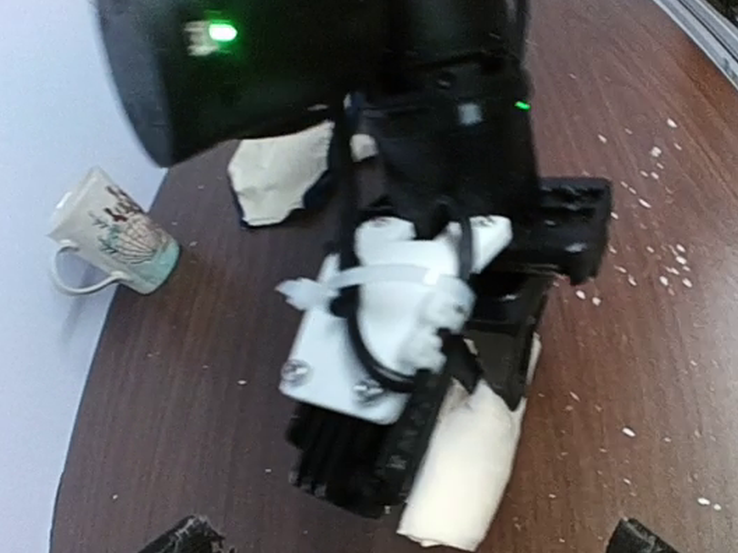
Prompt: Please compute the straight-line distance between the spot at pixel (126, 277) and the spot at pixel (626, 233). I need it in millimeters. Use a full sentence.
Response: The spot at pixel (626, 233) lies at a distance from the spot at pixel (126, 277) of about 476 millimeters.

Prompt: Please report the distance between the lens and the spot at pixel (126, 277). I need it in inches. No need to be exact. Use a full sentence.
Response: The spot at pixel (126, 277) sits 19 inches from the camera.

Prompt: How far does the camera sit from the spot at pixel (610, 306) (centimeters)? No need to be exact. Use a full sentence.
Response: From the lens, the spot at pixel (610, 306) is about 23 centimeters away.

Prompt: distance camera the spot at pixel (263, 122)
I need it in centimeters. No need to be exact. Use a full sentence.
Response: From the lens, the spot at pixel (263, 122) is about 10 centimeters away.

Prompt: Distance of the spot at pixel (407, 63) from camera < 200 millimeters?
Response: yes

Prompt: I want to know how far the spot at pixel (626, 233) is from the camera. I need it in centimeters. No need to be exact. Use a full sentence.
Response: Along the camera's viewing axis, the spot at pixel (626, 233) is 25 centimeters out.

